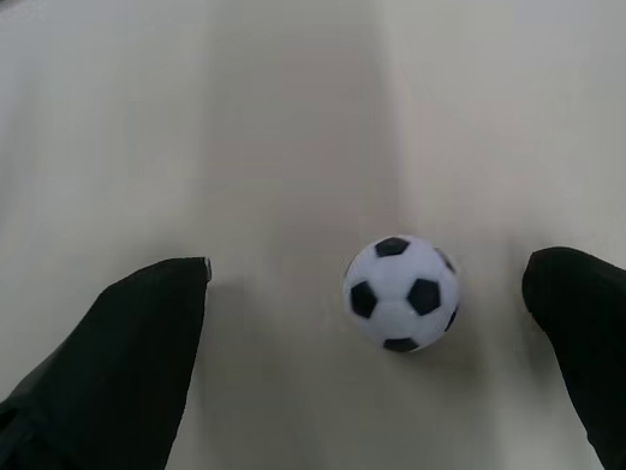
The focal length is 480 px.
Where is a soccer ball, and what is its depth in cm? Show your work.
Pixel: (401, 293)
Edges: (362, 250), (445, 333)
Size in pixels = √((445 - 362)² + (333 - 250)²) = 117 px
Actual size ≈ 2.3 cm
Distance = focal length · actual size / size in pixels = 480 · 2.3 / 117 = 9.4 cm
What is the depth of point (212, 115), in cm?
12.7
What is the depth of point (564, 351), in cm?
8.1
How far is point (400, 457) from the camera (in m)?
0.089
